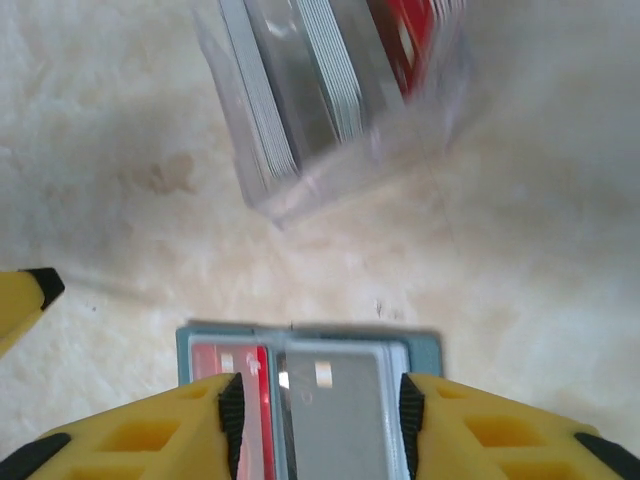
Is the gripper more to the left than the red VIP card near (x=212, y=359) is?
No
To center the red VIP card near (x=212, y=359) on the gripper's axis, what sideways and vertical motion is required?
6.2 centimeters to the left, 8.5 centimeters down
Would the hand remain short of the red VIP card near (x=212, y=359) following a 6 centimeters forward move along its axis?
Yes
